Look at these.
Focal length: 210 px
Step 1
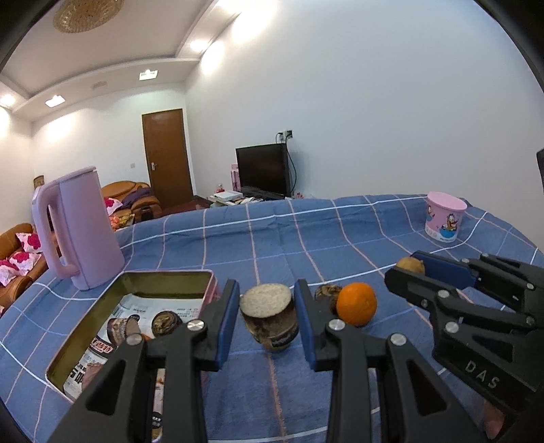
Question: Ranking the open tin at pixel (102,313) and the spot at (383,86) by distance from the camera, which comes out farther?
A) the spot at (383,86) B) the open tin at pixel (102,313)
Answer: A

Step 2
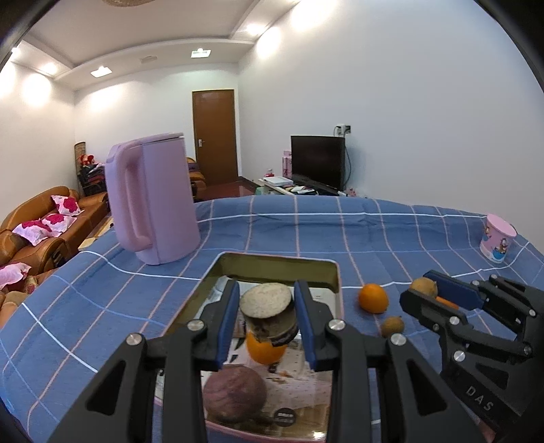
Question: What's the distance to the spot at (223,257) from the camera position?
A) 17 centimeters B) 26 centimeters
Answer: B

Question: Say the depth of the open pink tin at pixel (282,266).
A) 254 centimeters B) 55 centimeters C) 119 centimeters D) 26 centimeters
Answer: D

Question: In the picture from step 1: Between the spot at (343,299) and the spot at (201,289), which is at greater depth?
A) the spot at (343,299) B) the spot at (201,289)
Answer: B

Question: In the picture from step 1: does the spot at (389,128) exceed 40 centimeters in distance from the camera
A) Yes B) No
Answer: A

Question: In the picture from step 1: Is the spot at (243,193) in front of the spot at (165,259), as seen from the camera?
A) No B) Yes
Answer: A

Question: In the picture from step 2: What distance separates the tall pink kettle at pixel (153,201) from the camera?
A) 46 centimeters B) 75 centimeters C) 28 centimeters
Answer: C

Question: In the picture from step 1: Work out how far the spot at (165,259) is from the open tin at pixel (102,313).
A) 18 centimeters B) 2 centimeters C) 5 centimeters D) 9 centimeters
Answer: A

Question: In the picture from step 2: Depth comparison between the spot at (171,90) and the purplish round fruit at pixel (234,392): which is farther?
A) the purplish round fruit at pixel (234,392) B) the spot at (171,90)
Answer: B

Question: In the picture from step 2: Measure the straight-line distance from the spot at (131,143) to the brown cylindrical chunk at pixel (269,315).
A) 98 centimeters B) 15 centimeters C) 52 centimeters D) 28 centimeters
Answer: D

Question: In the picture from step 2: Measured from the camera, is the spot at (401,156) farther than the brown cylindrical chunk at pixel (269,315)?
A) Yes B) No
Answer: A

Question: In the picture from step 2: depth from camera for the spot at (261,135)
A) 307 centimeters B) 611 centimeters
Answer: A

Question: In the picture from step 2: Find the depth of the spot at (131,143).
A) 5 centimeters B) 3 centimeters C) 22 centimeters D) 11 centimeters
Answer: C

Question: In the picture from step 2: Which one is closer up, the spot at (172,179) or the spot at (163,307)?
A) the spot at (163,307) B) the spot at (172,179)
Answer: A

